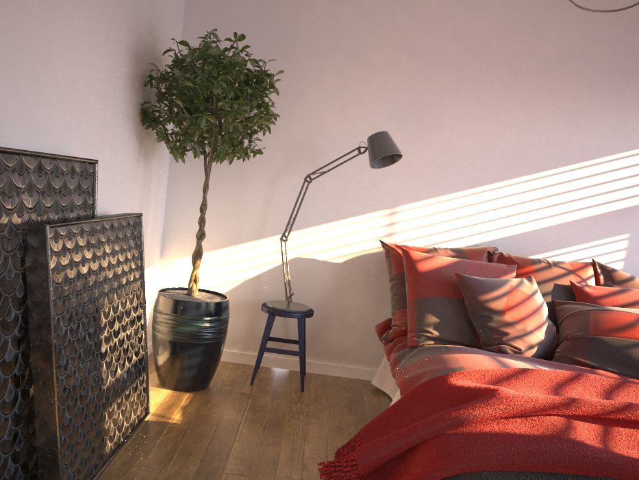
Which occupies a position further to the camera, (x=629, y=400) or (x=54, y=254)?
(x=629, y=400)

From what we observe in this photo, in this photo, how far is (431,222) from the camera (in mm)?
4044

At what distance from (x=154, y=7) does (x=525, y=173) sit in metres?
2.48

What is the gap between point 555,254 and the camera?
13.3ft

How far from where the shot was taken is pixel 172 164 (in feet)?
13.2

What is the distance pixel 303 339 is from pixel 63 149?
6.06 ft

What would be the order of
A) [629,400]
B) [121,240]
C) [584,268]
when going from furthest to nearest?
[584,268] → [121,240] → [629,400]

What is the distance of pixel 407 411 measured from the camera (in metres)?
2.44

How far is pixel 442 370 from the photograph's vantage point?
9.17ft

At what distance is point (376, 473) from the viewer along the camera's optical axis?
7.18 feet

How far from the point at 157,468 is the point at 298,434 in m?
0.79

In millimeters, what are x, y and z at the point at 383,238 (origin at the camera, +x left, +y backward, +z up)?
(-430, -4059, 10)

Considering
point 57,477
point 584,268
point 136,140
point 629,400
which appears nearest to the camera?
point 57,477

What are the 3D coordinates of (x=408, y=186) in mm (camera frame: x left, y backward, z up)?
(-588, -4028, 353)

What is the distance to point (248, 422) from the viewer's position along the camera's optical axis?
10.2 feet

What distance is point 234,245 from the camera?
4073 mm

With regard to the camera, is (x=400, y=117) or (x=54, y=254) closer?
(x=54, y=254)

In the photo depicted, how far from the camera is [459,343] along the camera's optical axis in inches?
130

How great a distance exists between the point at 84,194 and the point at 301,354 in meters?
1.74

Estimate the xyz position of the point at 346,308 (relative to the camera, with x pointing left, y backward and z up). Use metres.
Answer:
(-0.18, -4.10, -0.46)

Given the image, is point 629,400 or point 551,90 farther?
point 551,90

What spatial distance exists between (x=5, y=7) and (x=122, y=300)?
1271 mm

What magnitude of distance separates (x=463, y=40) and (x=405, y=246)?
1369 mm
